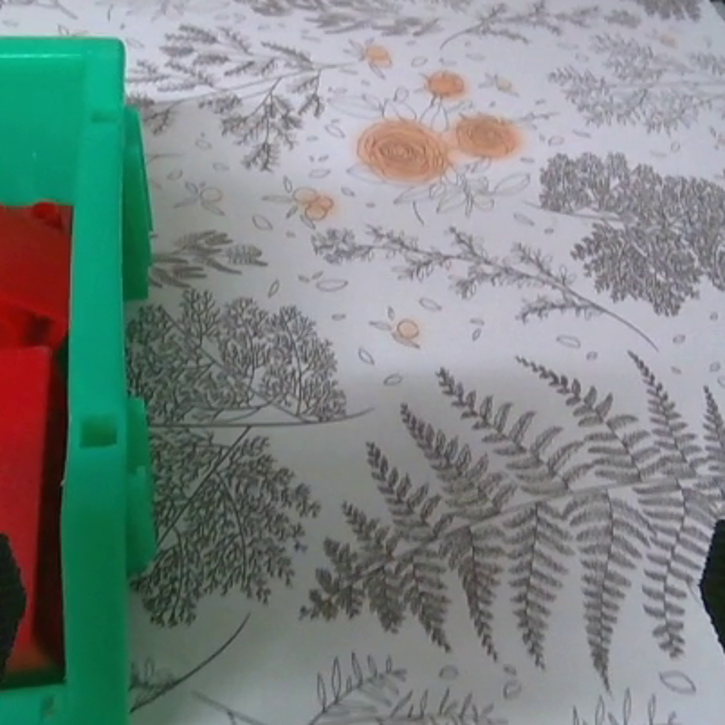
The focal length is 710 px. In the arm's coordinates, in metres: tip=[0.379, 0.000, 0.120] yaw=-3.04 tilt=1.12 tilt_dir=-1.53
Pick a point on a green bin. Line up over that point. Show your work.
Green bin: pixel (107, 401)
Where the gripper would land: (311, 700)
Error right in the picture ≈ -0.045 m
Error up in the picture ≈ 0.037 m
Picture right, in the arm's axes = (cos(yaw), sin(yaw)) = (cos(-3.04), sin(-3.04)) = (-0.995, -0.101)
Picture up, in the arm's axes = (-sin(yaw), cos(yaw)) = (0.101, -0.995)
Move = error right × picture right + error up × picture up = -0.045 × (-0.995, -0.101) + 0.037 × (0.101, -0.995) = (0.049, -0.032) m
Target = tip + move = (0.379, 0.000) + (0.049, -0.032) = (0.428, -0.032) m
Length of the move = √(0.049² + (-0.032)²) = 0.059 m
Lined up to begin with (within 0.02 m)? 0.059 ≥ 0.02, so no
